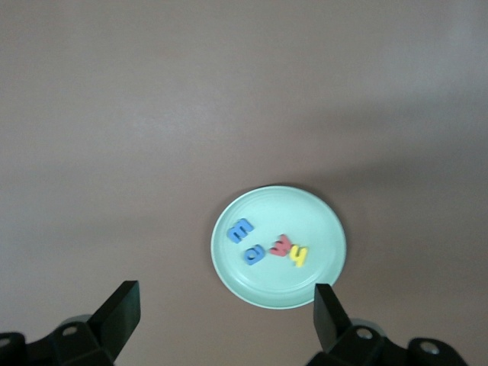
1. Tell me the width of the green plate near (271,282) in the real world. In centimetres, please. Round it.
20 cm.
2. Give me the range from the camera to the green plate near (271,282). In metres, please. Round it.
0.48 m.
